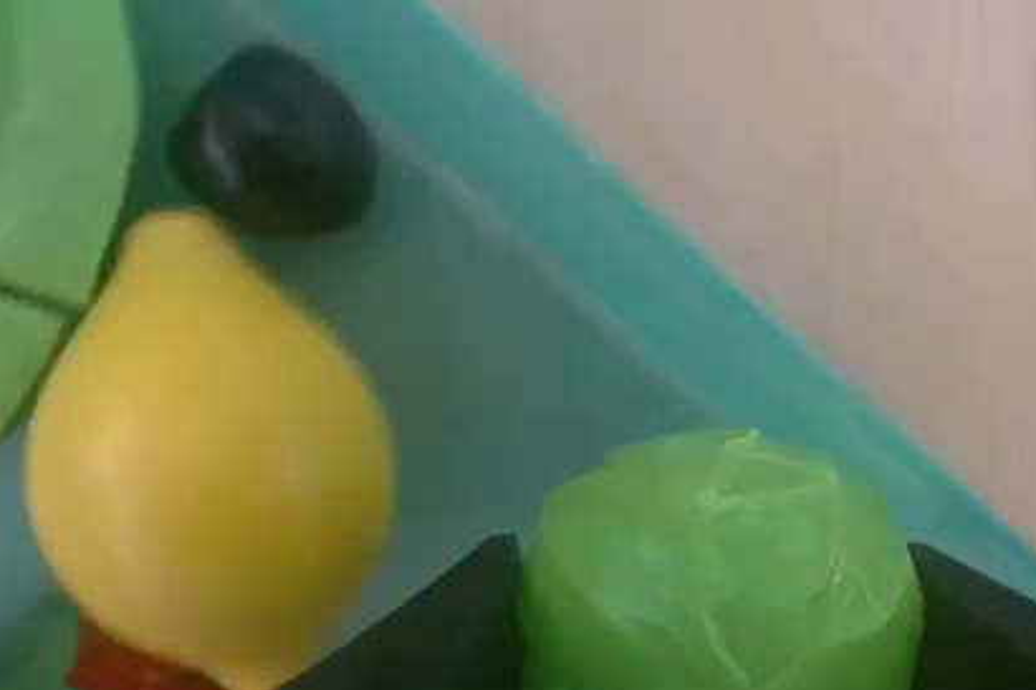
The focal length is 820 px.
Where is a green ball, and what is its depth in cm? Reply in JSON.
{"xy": [726, 610], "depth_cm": 8.2}
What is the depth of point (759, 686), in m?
0.082
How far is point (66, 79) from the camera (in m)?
0.090
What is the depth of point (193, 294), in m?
0.095
